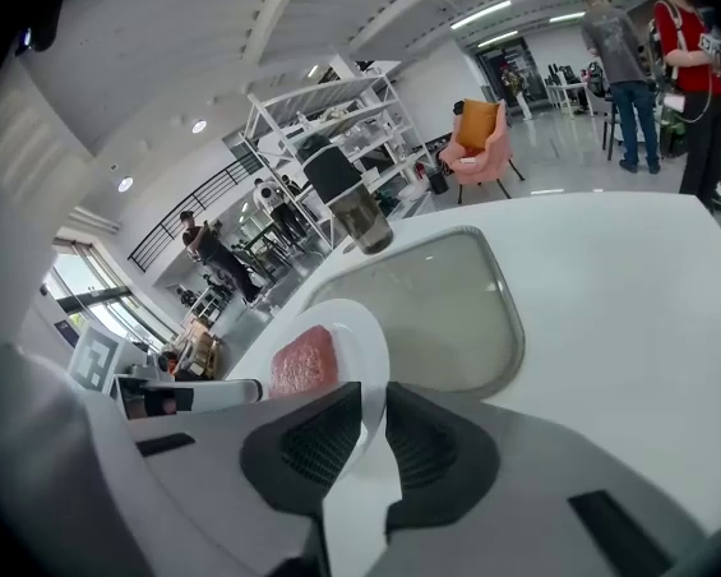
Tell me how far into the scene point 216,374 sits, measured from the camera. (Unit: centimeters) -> It's about 201.5cm away.
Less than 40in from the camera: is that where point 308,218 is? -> No
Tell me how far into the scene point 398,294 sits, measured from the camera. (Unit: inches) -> It's about 10.5in away.
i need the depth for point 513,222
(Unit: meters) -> The camera is 0.226m from point 513,222.
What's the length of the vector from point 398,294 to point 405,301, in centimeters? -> My estimate is 2.1cm.
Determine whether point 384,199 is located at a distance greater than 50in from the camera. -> Yes
